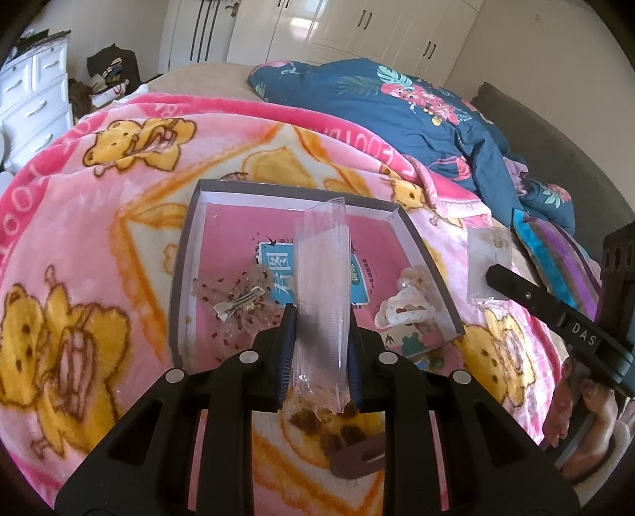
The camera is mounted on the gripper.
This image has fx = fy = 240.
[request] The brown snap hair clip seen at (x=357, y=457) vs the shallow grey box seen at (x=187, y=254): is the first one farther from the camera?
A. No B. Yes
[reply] A. No
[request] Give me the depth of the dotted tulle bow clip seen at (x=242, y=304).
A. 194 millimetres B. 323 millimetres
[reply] A. 194 millimetres
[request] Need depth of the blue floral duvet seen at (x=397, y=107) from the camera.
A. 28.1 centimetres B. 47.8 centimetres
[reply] B. 47.8 centimetres
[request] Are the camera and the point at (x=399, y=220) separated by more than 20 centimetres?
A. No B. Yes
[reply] B. Yes
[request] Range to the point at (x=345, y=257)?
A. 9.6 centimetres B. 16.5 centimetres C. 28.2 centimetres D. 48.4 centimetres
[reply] A. 9.6 centimetres
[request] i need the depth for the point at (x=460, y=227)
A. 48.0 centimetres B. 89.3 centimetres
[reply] A. 48.0 centimetres
